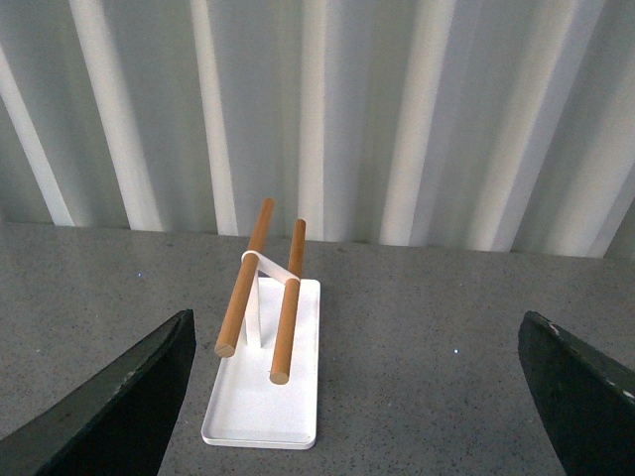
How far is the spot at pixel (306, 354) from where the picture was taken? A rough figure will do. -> 0.46m
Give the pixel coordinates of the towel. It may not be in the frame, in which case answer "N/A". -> N/A
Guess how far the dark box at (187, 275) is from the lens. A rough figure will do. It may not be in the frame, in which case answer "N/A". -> N/A
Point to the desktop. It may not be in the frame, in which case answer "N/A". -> (428, 337)
